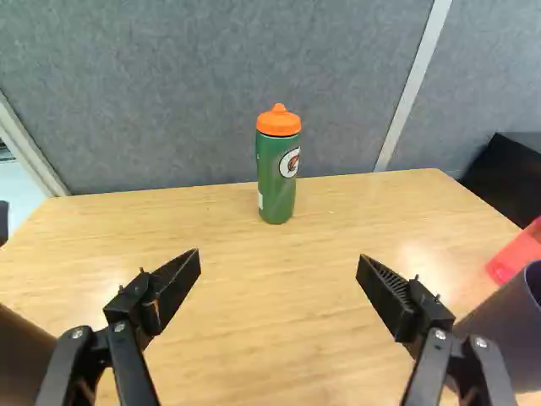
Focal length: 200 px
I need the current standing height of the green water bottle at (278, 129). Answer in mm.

207 millimetres

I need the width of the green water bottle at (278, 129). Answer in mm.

70 millimetres

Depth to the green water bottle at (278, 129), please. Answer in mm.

295 millimetres

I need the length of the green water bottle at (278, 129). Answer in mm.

216 millimetres

